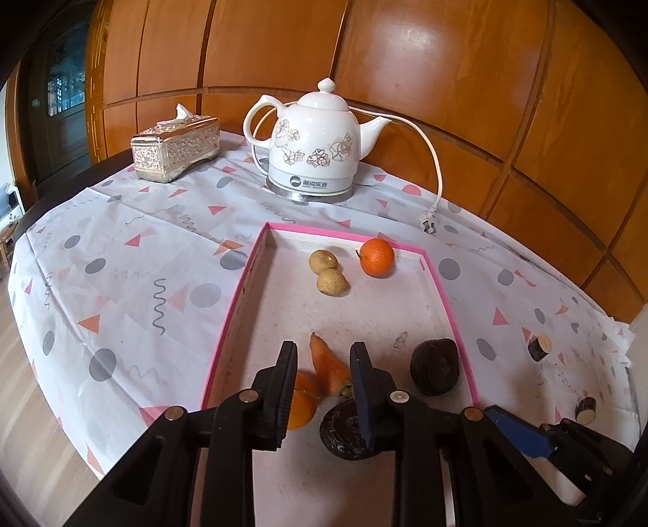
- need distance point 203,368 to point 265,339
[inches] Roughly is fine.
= 2
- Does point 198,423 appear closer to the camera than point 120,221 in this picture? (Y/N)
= Y
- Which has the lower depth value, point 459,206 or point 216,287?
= point 216,287
